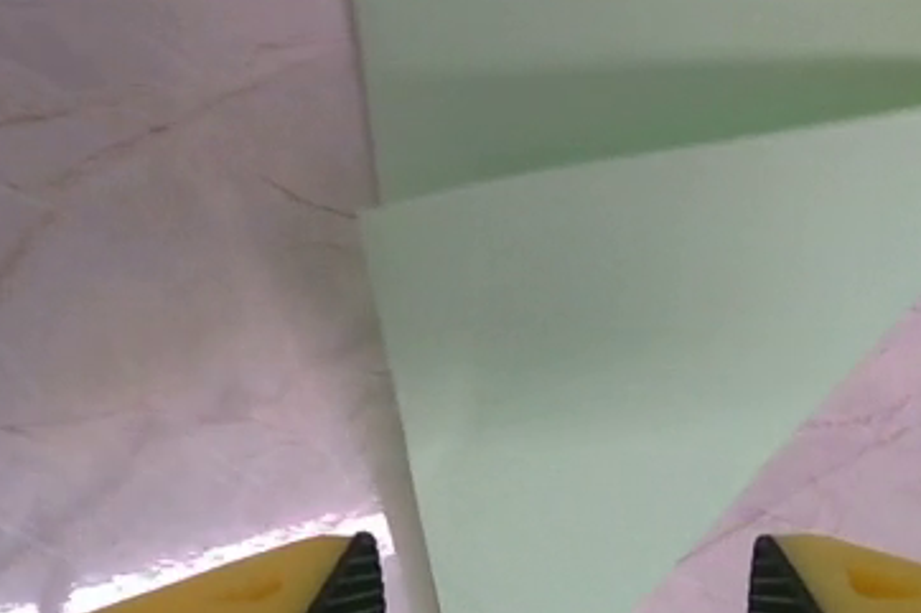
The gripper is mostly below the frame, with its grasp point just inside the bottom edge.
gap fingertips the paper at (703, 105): 0.08 m
